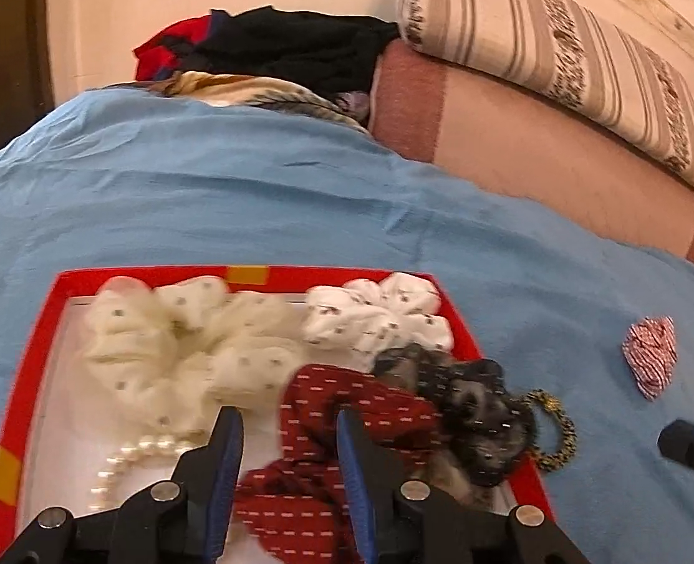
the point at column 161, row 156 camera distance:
40.1 cm
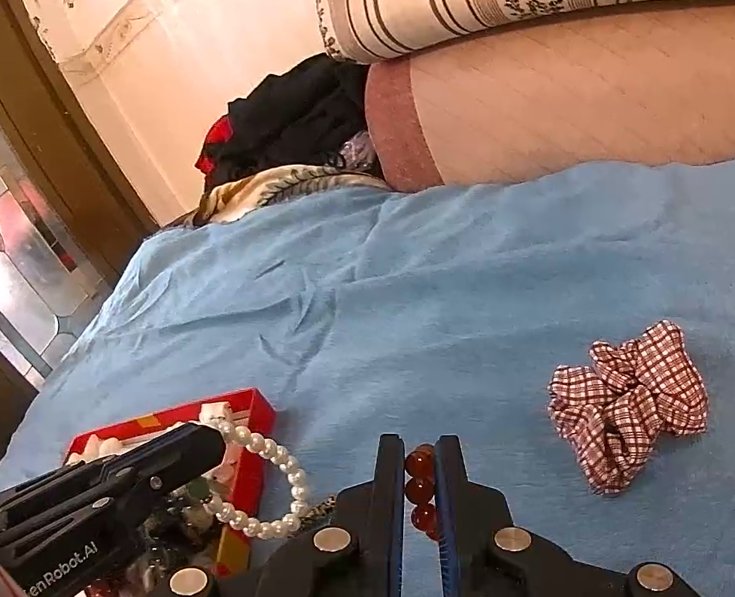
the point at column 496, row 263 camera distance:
36.9 cm
